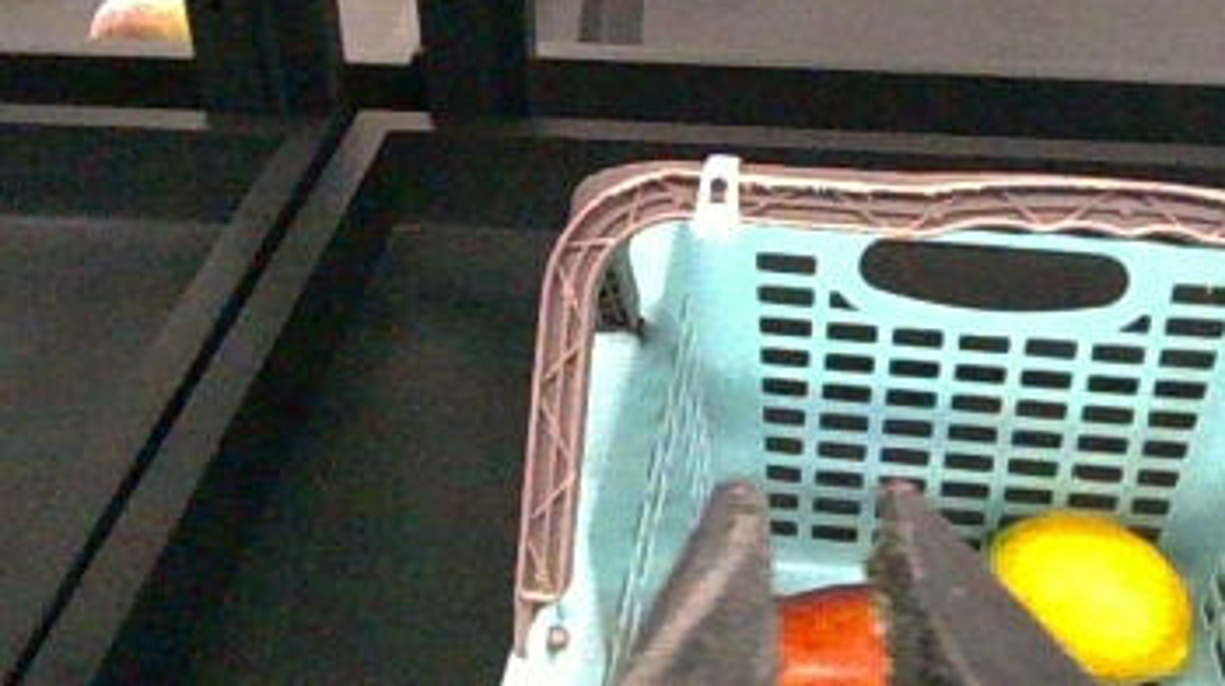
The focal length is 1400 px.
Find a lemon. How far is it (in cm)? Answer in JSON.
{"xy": [1104, 593], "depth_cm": 56.3}
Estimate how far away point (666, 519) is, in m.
0.516
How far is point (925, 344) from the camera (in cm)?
59.4
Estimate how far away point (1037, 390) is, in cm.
58.9
